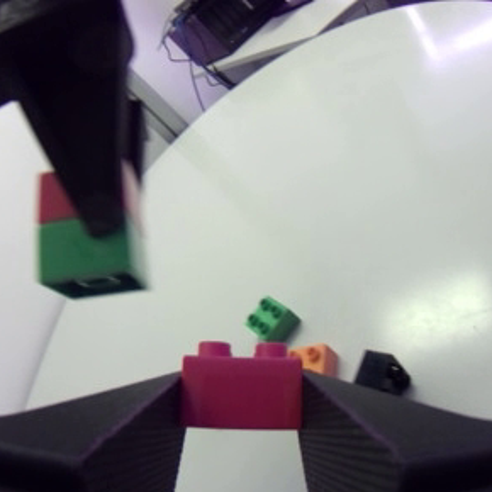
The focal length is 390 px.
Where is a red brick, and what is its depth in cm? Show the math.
Location: (243, 389)
Endpoints: (240, 428), (243, 356)
Span in pixels = √((243 − 240)² + (428 − 356)²) = 72 px
True span ≈ 1.9 cm
Depth = focal length × true span / span in pixels = 390 × 1.9 / 72 = 10.3 cm
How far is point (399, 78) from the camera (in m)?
0.411
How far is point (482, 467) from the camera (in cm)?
3.7
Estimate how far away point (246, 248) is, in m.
0.416
